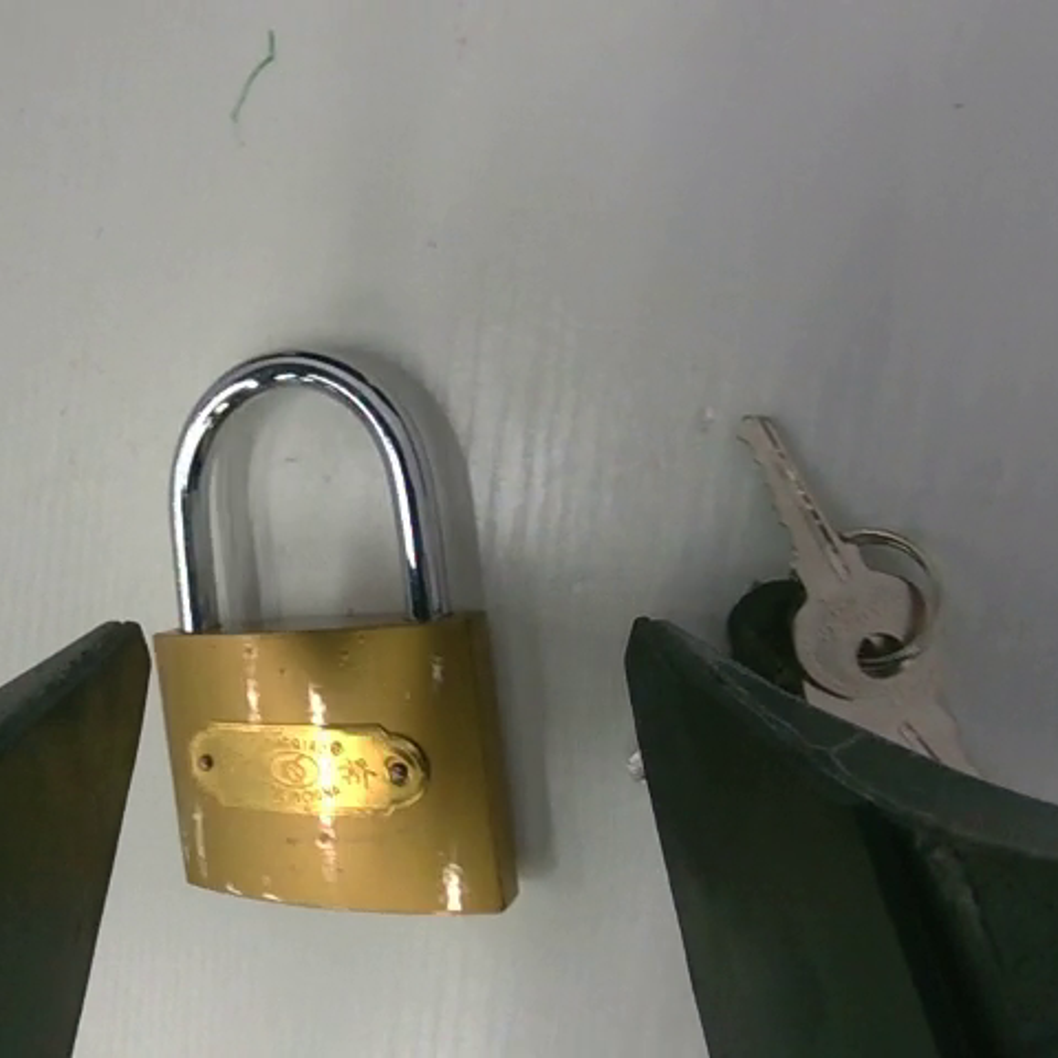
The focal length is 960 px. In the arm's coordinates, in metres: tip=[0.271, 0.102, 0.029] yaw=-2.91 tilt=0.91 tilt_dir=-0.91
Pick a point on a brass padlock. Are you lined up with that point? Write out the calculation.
Brass padlock: at (338, 761)
Going straight down, the gripper lands at: (414, 629)
Gap right in the picture ≈ -0.014 m
Gap up in the picture ≈ -0.023 m
Picture right, in the arm's axes = (cos(yaw), sin(yaw)) = (cos(-2.91), sin(-2.91)) = (-0.973, -0.230)
Picture up, in the arm's axes = (-sin(yaw), cos(yaw)) = (0.230, -0.973)
Move = gap right × picture right + gap up × picture up = -0.014 × (-0.973, -0.230) + (-0.023) × (0.230, -0.973) = (0.008, 0.026) m
Goal = tip + move = (0.271, 0.102) + (0.008, 0.026) = (0.279, 0.128) m
Distance to move = √(0.008² + 0.026²) = 0.027 m
Lined up (within 0.02 m)? 0.027 ≥ 0.02, so no
